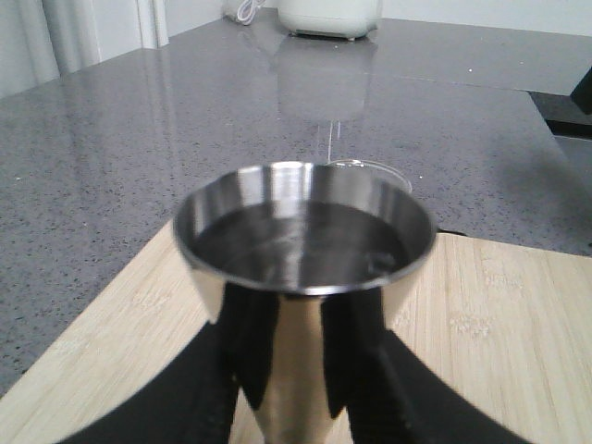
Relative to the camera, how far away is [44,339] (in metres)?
0.233

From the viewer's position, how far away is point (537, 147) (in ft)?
1.607

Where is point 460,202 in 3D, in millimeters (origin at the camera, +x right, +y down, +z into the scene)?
(136, -1, 379)

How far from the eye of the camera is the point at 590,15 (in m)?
1.109

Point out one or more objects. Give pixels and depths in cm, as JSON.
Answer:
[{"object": "white appliance", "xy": [330, 17], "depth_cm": 90.3}]

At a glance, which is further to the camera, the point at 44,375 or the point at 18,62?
the point at 18,62

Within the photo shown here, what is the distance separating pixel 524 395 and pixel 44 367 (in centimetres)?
20.6

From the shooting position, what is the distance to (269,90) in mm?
627

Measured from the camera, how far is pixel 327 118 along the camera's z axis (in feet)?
1.762

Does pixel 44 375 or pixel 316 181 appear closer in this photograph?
pixel 316 181

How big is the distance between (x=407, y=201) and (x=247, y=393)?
0.164 ft

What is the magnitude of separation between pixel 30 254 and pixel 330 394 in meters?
0.269

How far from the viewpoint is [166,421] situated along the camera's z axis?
0.065 meters

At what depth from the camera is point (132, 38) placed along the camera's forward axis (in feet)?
2.507

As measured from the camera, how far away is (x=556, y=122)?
702mm

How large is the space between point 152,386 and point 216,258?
0.028m

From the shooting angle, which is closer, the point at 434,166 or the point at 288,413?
the point at 288,413

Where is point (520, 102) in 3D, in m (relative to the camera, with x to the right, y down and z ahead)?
(0.306, -0.138, 0.629)
